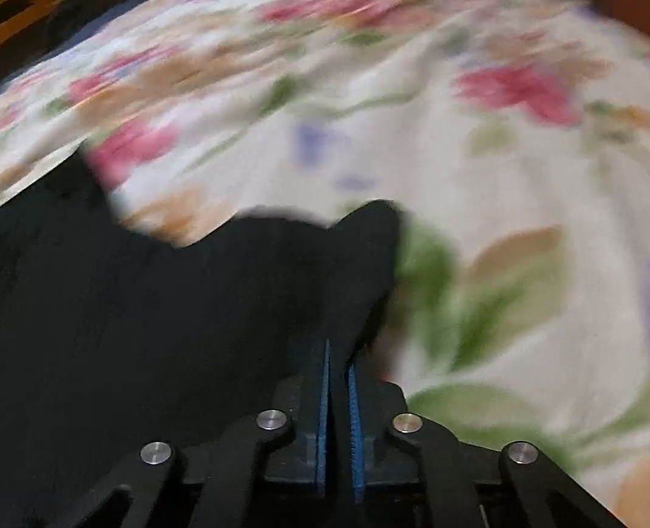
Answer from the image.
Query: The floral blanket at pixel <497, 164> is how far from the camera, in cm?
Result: Maybe 23.8 centimeters.
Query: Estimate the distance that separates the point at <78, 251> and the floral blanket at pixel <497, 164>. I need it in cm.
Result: 27.7 centimeters or so.
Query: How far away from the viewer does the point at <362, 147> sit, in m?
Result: It's roughly 0.263 meters from the lens.
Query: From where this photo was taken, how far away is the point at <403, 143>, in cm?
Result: Estimated at 26.4 centimeters.
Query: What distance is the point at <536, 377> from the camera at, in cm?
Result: 14.6 centimeters from the camera.
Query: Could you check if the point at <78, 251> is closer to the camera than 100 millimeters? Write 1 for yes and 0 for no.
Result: 0
